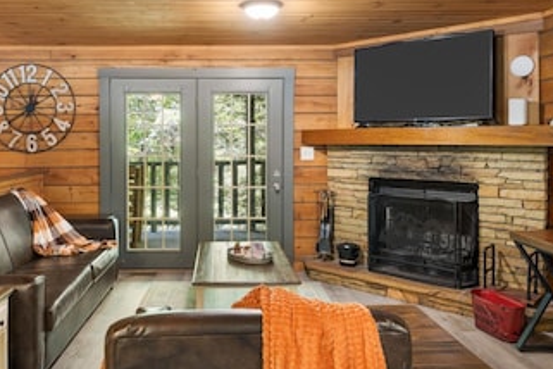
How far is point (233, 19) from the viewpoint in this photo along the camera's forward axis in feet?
13.1

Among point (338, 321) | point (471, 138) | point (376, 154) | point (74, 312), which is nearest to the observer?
point (338, 321)

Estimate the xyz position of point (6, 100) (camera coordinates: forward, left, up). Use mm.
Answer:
(4934, 2653, 817)

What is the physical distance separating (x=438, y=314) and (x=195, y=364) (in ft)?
10.6

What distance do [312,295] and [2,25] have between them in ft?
11.1

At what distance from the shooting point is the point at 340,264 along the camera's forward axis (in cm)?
501

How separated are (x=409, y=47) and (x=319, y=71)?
37.6 inches

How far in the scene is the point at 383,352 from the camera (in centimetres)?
144

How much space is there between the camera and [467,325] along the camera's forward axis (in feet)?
13.2

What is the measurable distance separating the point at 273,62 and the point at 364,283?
7.29ft

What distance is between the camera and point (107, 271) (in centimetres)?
428

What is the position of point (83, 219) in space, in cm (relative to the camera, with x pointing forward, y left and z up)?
(459, 172, -31)

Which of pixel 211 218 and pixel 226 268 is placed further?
pixel 211 218

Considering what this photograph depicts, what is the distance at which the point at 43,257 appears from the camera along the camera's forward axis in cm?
395

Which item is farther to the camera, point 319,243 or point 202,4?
point 319,243

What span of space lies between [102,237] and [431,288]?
2757mm

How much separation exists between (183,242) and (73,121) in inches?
63.4

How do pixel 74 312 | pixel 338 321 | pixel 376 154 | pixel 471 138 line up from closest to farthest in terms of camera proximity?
pixel 338 321, pixel 74 312, pixel 471 138, pixel 376 154

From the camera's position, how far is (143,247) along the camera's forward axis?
5.24m

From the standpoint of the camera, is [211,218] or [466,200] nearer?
[466,200]

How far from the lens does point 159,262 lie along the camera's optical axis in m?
5.25

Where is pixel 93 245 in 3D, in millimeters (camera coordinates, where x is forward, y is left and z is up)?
(4216, 1485, -490)

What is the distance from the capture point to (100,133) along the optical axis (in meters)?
5.05
